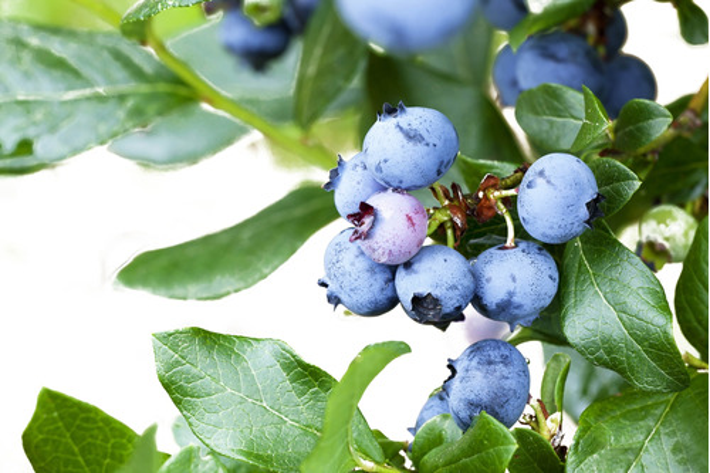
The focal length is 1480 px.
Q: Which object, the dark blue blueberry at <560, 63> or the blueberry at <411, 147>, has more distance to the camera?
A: dark blue blueberry
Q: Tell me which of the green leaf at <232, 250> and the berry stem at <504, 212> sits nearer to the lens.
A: berry stem
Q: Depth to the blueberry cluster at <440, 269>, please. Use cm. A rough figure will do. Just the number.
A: 20
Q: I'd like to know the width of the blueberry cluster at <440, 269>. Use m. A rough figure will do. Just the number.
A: 0.03
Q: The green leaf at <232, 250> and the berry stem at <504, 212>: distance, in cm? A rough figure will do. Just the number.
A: 9
